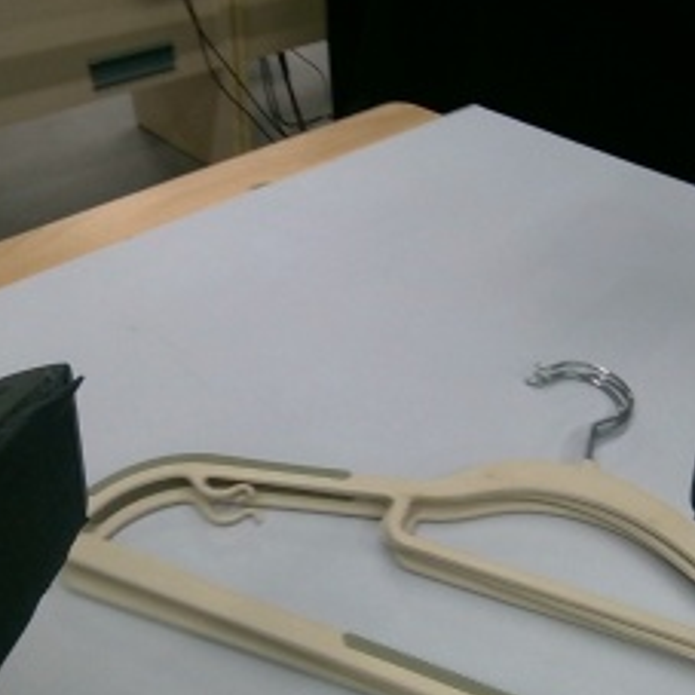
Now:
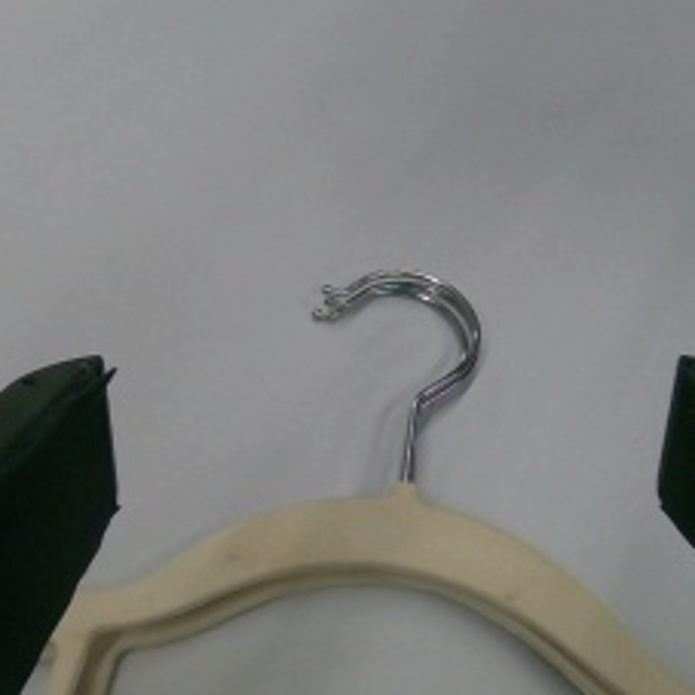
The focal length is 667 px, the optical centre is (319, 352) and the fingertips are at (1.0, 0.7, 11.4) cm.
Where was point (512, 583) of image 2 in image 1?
[653, 515]
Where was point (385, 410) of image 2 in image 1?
[572, 434]
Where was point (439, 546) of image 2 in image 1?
[610, 492]
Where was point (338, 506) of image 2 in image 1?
[550, 464]
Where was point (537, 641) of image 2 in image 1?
[668, 552]
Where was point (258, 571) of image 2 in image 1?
[504, 485]
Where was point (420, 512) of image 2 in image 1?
[599, 475]
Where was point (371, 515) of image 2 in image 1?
[570, 471]
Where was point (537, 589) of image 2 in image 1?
[667, 520]
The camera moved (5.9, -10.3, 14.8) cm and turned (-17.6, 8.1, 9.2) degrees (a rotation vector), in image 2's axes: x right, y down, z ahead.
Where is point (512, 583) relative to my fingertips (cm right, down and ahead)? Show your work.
In image 1: (653, 515)
Lens distortion: small
Without the rotation = (653, 515) rotated by (17.6, -8.1, -9.2) degrees = (542, 260)
Parallax in y = 260 - 583 = -323 px
Pixels from centre = 260 - 352 = -92 px
Depth = (focal length * move down - pixels from centre * move ahead) / parallax = (667 * (-10.3) - (-92) * 14.8) / (-323) = (-6870.1 - (-1361.6)) / (-323) = -5508.5 / (-323) = 17.1 cm
Right of the camera = (x - centre x) * depth / focal length = (512 - 319) * 17.1 / 667 = 4.9 cm
Down from the camera = (y - centre y) * depth / focal length = (583 - 352) * 17.1 / 667 = 5.9 cm
From the fingertips = (right, down, depth) - fingertips = (4.9, 5.9, 17.1) - (1.0, 0.7, 11.4) = (3.9, 5.2, 5.7) cm
Between the fingers? no
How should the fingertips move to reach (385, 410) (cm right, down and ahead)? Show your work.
In image 1: (572, 434)
Lens distortion: small
Without the rotation = (572, 434) rotated by (17.6, -8.1, -9.2) degrees = (465, 195)
Parallax in y = 195 - 410 = -215 px
Pixels from centre = 195 - 352 = -157 px
Depth = (focal length * move down - pixels from centre * move ahead) / parallax = (667 * (-10.3) - (-157) * 14.8) / (-215) = (-6870.1 - (-2323.6)) / (-215) = -4546.5 / (-215) = 21.1 cm
Right of the camera = (x - centre x) * depth / focal length = (385 - 319) * 21.1 / 667 = 2.1 cm
Down from the camera = (y - centre y) * depth / focal length = (410 - 352) * 21.1 / 667 = 1.8 cm
From the fingertips = (right, down, depth) - fingertips = (2.1, 1.8, 21.1) - (1.0, 0.7, 11.4) = (1.1, 1.1, 9.7) cm
Between the fingers? no
